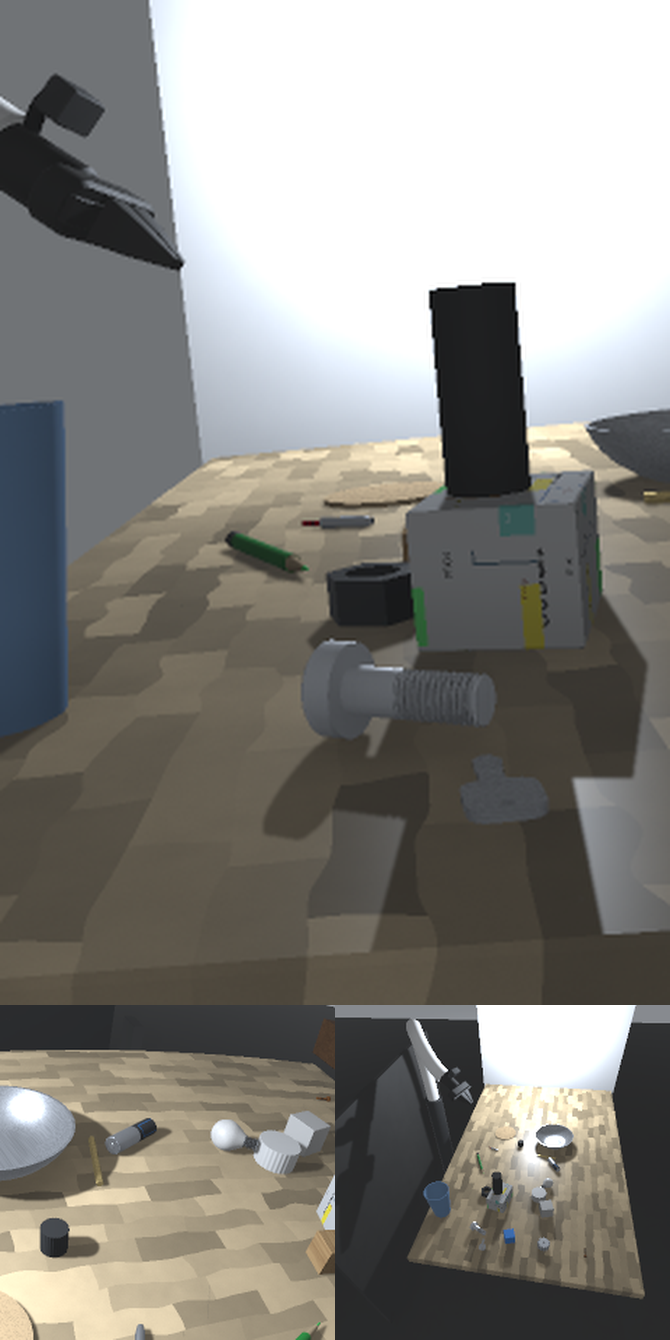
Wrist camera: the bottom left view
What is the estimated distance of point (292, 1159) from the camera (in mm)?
547

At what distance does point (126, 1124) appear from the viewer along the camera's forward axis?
57.5 cm

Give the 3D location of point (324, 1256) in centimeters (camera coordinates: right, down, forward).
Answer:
(15.1, 7.7, 42.2)

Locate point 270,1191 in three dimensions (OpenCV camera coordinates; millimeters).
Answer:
(118, 20, 523)

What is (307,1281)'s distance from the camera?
418 millimetres

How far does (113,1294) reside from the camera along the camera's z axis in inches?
14.22

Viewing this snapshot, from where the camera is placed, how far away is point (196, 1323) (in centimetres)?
35.5

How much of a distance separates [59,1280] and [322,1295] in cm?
23.9

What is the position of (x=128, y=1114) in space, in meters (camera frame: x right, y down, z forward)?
(-0.050, -0.075, 0.597)

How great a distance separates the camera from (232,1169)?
542 millimetres

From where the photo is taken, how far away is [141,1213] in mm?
448

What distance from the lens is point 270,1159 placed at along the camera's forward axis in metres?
0.549

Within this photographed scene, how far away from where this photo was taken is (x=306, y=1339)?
35.0 centimetres

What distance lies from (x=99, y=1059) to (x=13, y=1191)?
1.163 feet
